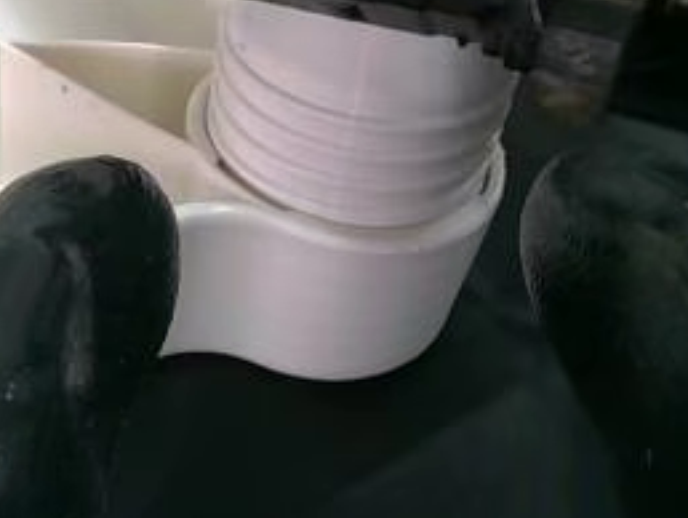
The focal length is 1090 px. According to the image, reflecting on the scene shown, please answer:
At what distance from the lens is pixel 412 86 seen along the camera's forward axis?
0.10 m

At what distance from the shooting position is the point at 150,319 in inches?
3.60

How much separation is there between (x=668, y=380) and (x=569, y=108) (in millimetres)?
29

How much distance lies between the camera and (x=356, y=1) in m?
0.09

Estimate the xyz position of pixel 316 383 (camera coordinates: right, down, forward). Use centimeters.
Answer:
(-0.4, 1.5, 13.9)

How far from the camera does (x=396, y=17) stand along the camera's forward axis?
9.1 centimetres

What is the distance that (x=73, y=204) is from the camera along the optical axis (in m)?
0.08

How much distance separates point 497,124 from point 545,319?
2.0cm

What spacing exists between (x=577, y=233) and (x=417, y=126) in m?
0.02

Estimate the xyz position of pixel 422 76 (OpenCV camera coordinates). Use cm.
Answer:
(0.7, -1.7, 10.1)

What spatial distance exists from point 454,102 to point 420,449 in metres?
0.05

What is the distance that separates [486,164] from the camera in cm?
11.5

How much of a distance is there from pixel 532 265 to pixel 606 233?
22 mm

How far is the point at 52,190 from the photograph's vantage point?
0.08 m

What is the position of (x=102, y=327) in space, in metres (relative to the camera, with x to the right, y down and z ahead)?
(-0.017, 0.005, 0.077)

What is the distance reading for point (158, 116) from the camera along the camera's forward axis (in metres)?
0.13

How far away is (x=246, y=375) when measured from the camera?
0.450 feet

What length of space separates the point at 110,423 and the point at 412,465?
61 mm
